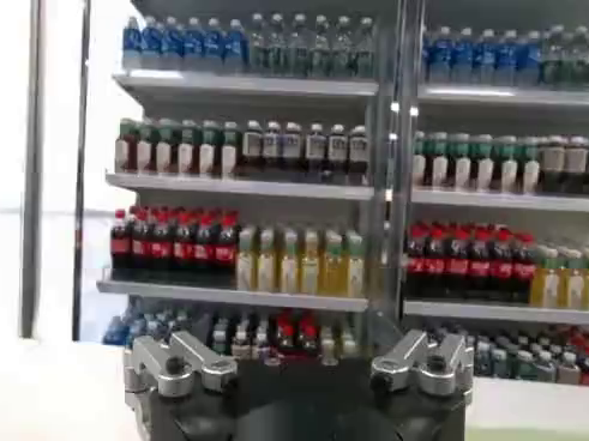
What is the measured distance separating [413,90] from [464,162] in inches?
12.23

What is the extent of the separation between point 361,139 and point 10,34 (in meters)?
1.858

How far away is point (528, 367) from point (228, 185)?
1.124 metres

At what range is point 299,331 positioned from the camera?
1.343m

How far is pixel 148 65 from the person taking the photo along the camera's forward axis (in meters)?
1.349

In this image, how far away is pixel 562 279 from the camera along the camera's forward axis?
132.1cm

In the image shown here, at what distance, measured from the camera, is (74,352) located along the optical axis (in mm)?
549

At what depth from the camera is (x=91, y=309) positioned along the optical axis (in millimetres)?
1770

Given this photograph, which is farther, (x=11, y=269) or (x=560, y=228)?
(x=11, y=269)

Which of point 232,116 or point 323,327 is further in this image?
point 232,116

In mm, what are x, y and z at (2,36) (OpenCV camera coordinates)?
(-1461, -923, 1892)

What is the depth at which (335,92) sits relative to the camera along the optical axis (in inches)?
53.63

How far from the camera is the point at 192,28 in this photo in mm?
1343

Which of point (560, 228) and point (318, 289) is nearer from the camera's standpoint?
point (318, 289)

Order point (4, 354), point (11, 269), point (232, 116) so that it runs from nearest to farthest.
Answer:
point (4, 354), point (232, 116), point (11, 269)

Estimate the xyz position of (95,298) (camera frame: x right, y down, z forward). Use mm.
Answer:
(-927, 366, 1776)

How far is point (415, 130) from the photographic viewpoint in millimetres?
1222

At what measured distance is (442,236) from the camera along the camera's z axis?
134.5 cm

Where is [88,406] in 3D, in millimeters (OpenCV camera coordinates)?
(-227, 205, 416)

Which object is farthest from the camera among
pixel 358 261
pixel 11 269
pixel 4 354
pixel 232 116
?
pixel 11 269

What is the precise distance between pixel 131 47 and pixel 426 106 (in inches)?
41.34

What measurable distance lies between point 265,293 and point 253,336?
0.168 m

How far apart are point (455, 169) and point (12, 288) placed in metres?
2.120
